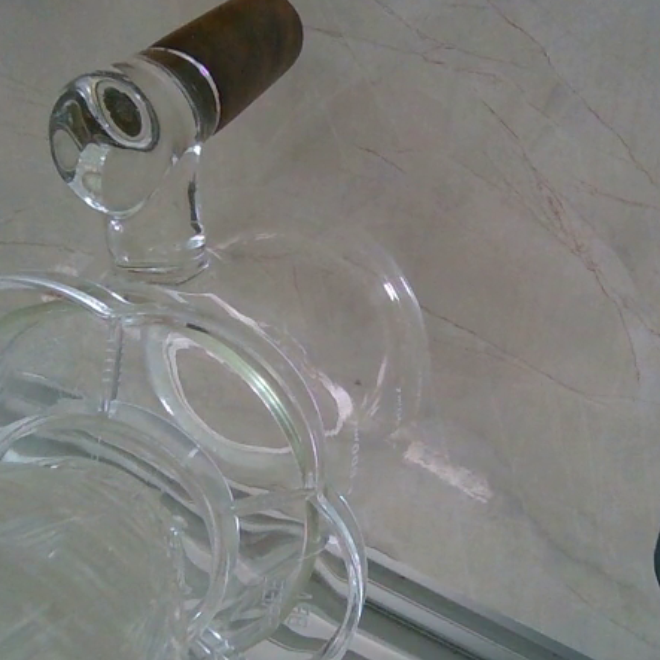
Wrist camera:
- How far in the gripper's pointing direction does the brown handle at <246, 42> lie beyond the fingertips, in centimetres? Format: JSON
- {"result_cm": 8}
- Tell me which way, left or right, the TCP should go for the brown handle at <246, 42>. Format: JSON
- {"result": "left"}
